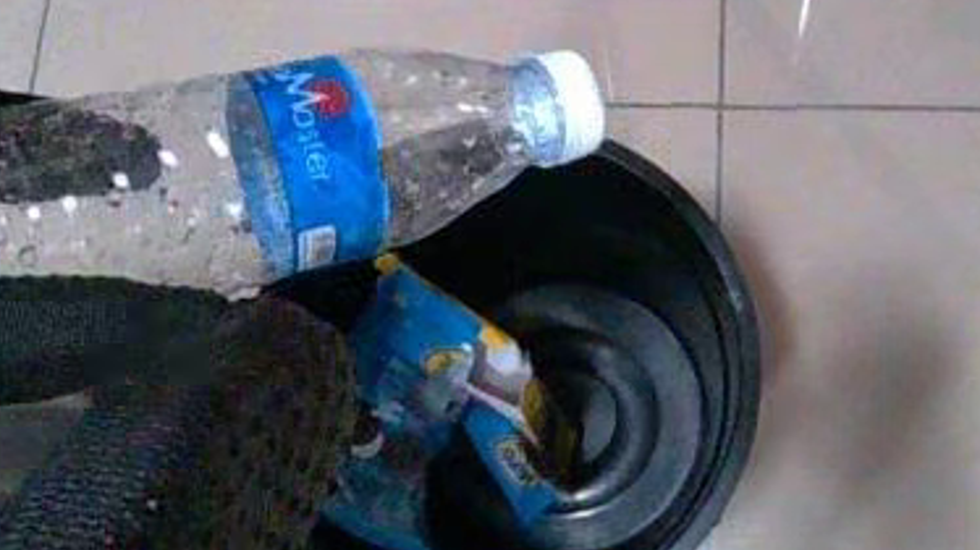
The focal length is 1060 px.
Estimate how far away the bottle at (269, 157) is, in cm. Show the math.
True size ~ 4.6 cm
Opposite edges: (256, 72), (288, 274)
Apparent size = sqrt((288 - 256)**2 + (274 - 72)**2) = 205 px
Depth = focal length * true size / apparent size = 1060 * 4.6 / 205 = 23.8 cm
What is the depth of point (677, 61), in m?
0.752
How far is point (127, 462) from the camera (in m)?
0.070
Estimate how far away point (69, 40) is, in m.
0.808
